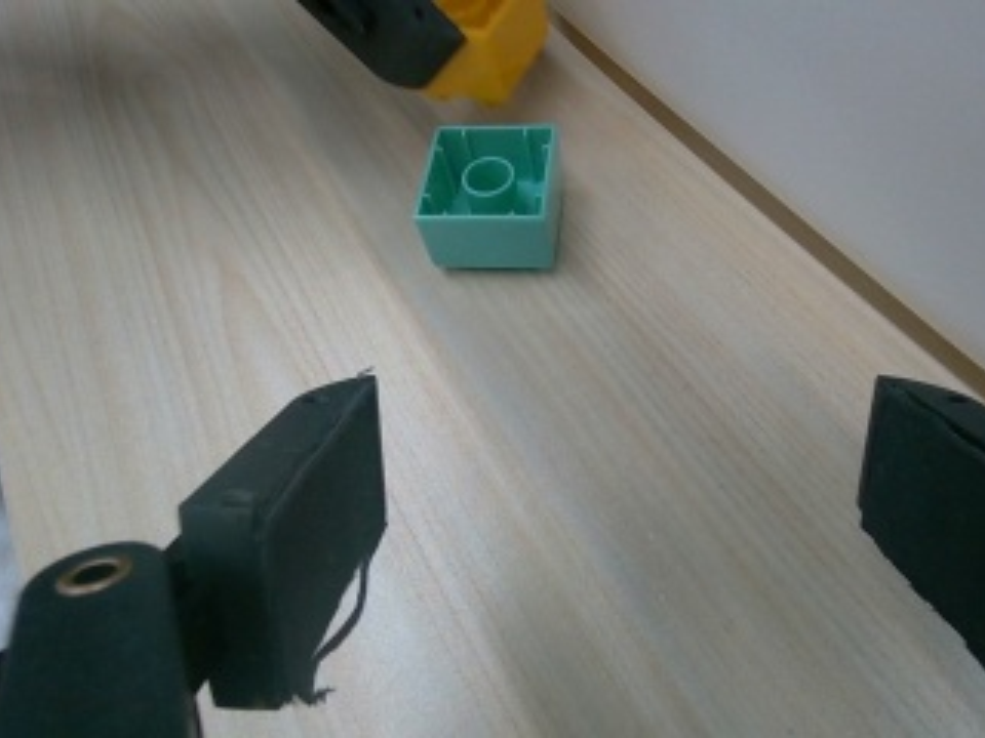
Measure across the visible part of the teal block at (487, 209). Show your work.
Physical size ≈ 3.6 cm
Opposite edges: (487, 127), (487, 265)
Size in pixels = 265 - 127 = 138 px
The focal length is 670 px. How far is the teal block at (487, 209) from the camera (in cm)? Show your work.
Distance = focal length × physical size / size in pixels = 670 × 3.6 / 138 = 17.5 cm
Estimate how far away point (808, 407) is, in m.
0.149
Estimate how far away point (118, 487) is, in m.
0.155
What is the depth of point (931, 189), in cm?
12.4
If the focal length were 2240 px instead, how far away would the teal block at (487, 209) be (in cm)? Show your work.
Distance = focal length × physical size / size in pixels = 2240 × 3.6 / 138 = 58.4 cm
